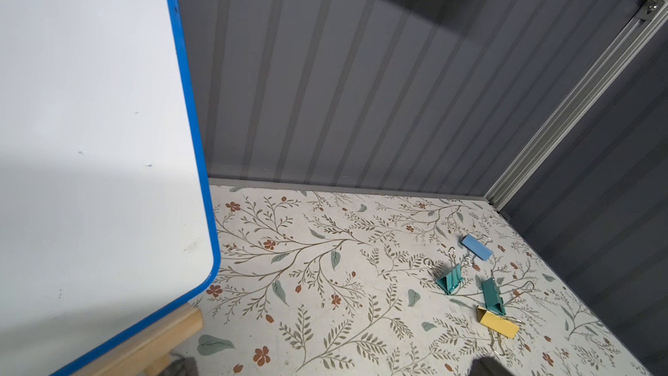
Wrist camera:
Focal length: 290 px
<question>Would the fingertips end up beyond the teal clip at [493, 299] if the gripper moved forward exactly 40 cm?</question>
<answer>yes</answer>
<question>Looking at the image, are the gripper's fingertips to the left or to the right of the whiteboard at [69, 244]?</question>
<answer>right</answer>
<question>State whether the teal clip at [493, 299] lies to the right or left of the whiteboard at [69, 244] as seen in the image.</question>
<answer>right</answer>
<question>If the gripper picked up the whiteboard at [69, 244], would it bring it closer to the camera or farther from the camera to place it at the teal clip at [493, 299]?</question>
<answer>farther</answer>
